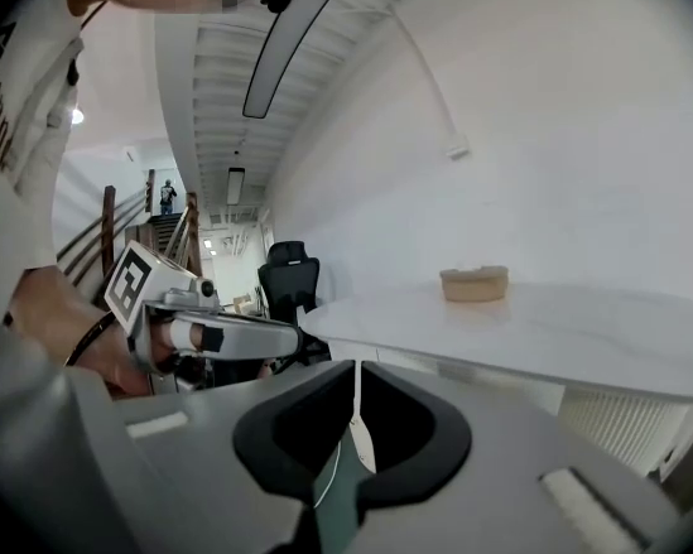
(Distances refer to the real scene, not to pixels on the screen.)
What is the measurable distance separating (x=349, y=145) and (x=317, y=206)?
689 mm

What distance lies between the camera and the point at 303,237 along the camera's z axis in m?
2.204

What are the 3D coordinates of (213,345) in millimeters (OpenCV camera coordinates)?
(-115, 59, 144)

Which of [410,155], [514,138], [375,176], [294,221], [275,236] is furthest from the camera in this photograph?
[275,236]

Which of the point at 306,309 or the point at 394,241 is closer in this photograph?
the point at 394,241

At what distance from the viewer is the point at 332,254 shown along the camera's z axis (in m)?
1.731

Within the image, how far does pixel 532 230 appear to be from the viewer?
20.33 inches

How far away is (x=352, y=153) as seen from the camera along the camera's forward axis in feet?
4.127

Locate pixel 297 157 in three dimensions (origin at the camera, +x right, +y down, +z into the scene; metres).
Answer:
(-0.615, -1.452, 2.052)

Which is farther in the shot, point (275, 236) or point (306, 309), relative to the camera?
point (275, 236)

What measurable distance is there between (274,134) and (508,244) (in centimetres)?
277.2

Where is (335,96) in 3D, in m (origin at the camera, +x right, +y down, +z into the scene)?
(-0.123, -1.590, 1.289)

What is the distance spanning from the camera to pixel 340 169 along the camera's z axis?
1420 millimetres

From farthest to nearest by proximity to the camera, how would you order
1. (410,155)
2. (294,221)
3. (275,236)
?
(275,236)
(294,221)
(410,155)

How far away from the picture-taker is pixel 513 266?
602 millimetres

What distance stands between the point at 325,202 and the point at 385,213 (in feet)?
2.536

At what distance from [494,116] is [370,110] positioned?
836mm

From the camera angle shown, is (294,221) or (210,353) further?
(294,221)

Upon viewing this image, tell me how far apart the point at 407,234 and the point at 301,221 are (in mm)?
1534

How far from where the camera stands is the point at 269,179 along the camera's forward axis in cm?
317.2

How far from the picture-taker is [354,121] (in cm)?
117.8

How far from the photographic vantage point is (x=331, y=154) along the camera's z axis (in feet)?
4.848

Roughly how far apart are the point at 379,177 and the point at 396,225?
341 mm
